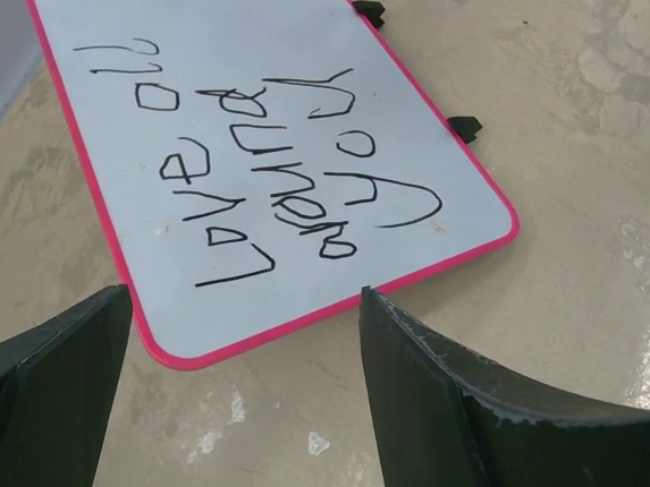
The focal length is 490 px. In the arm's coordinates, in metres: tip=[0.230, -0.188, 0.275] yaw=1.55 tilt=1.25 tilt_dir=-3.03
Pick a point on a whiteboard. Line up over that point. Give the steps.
Whiteboard: pixel (290, 187)
Spot straight below the gripper: (372, 370)
Offset right in the picture ≈ -0.028 m
Offset up in the picture ≈ 0.108 m
Picture right, in the arm's axes = (cos(yaw), sin(yaw)) = (cos(1.55), sin(1.55)) = (0.021, 1.000)
Picture up, in the arm's axes = (-sin(yaw), cos(yaw)) = (-1.000, 0.021)
Move = offset right × picture right + offset up × picture up = -0.028 × (0.021, 1.000) + 0.108 × (-1.000, 0.021) = (-0.109, -0.026) m
Target = tip + move = (0.230, -0.188) + (-0.109, -0.026) = (0.121, -0.214) m
Distance to move = √((-0.109)² + (-0.026)²) = 0.112 m
Lined up to begin with (within 0.02 m)? 0.112 ≥ 0.02, so no
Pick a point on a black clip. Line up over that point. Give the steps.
Black clip: pixel (368, 8)
Spot straight below the gripper: (372, 370)
Offset right in the picture ≈ 0.026 m
Offset up in the picture ≈ 0.315 m
Picture right, in the arm's axes = (cos(yaw), sin(yaw)) = (cos(1.55), sin(1.55)) = (0.021, 1.000)
Picture up, in the arm's axes = (-sin(yaw), cos(yaw)) = (-1.000, 0.021)
Move = offset right × picture right + offset up × picture up = 0.026 × (0.021, 1.000) + 0.315 × (-1.000, 0.021) = (-0.314, 0.033) m
Target = tip + move = (0.230, -0.188) + (-0.314, 0.033) = (-0.084, -0.155) m
Distance to move = √((-0.314)² + 0.033²) = 0.316 m
Lined up to begin with (within 0.02 m)? 0.316 ≥ 0.02, so no
